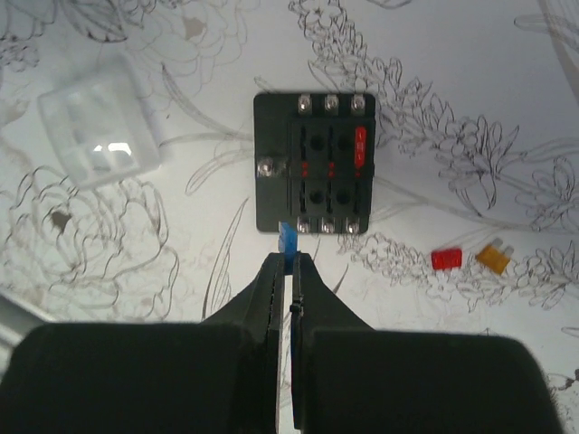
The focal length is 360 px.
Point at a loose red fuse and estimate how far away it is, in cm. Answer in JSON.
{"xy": [446, 259], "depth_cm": 22.7}
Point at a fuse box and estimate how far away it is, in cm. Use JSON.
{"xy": [316, 164], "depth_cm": 19.8}
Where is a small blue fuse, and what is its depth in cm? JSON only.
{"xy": [288, 243], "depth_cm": 13.8}
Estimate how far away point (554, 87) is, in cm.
19.9
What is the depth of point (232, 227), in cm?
23.3
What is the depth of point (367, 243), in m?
0.230
